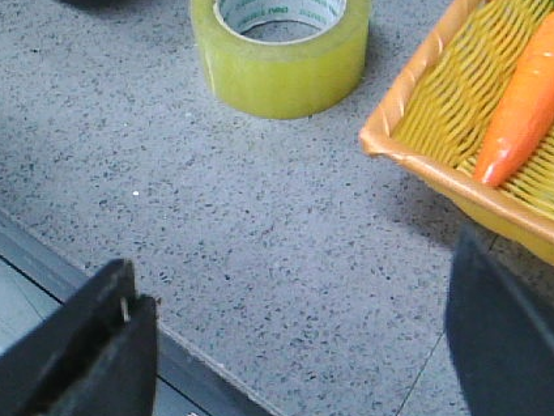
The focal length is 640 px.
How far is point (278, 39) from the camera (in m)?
0.444
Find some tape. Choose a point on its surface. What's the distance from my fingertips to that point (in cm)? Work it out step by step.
Where the fingertips would meet: pixel (299, 301), depth ≈ 11.7 cm
Tape: pixel (297, 77), depth ≈ 36.9 cm
Ahead = object depth - fingertip depth = 36.9 - 11.7 = 25.2 cm
Right of the fingertips ≈ 0.5 cm
Down from the fingertips ≈ -5.9 cm
Distance = √(ahead² + right² + down²) = √(25.2² + 0.5² + (-5.9)²) = 25.9 cm
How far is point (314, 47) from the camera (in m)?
0.365
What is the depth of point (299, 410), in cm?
28.5
